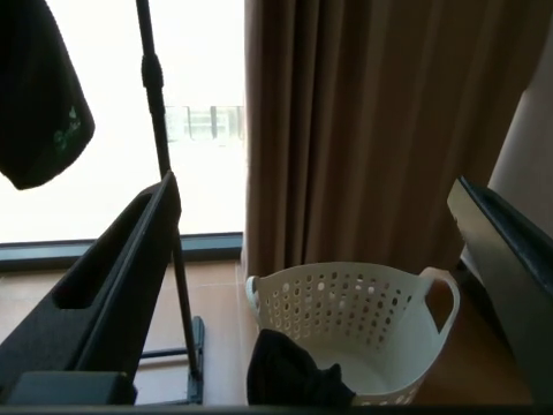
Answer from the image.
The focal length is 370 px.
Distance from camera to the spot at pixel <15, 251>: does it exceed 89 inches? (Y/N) N
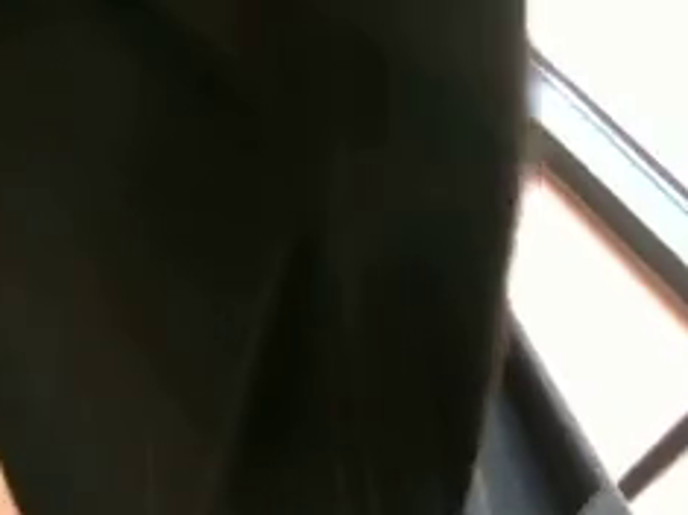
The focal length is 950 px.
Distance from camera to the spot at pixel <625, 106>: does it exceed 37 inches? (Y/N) Y
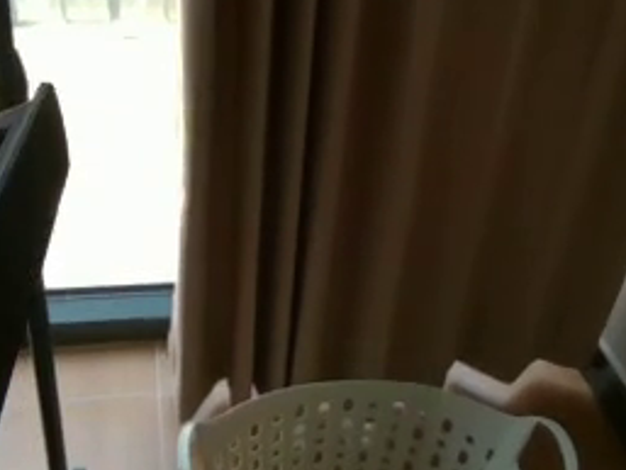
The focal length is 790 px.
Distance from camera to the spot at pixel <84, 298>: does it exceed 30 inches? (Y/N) Y
